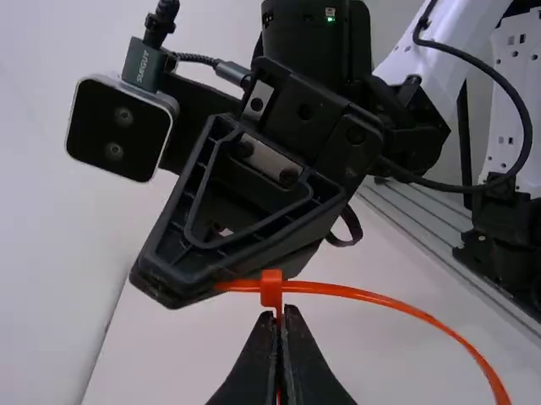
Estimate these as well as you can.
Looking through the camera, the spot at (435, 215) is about 26.3 in away.
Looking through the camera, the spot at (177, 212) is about 3.6 in away.
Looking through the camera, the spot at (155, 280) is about 3.0 in away.
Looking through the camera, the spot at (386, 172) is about 8.8 in away.
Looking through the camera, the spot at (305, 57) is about 7.8 in away.
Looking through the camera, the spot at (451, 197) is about 27.8 in away.
